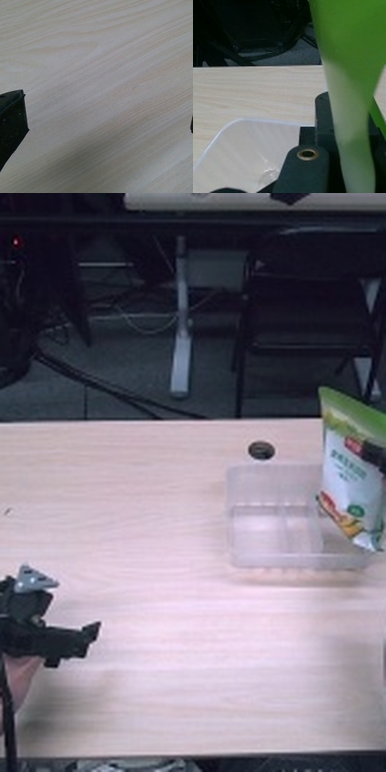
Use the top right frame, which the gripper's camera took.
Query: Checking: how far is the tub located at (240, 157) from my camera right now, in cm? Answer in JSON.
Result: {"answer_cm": 32}
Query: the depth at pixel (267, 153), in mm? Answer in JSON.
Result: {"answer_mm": 327}
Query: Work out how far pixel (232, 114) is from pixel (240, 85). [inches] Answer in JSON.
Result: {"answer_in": 3}
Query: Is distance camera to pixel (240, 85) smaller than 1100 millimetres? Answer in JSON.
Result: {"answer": true}
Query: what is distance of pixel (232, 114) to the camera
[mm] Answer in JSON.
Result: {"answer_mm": 467}
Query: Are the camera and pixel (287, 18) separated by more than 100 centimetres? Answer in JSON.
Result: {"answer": true}
